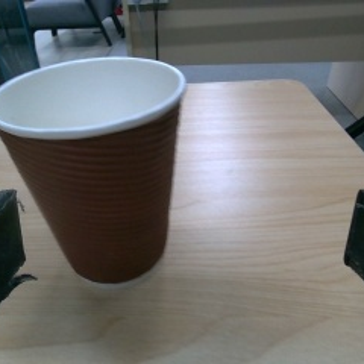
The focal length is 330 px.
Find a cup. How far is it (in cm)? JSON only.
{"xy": [93, 167], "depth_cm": 12.7}
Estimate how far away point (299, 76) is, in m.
2.208
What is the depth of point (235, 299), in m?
0.179
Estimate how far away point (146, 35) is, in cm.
148.1
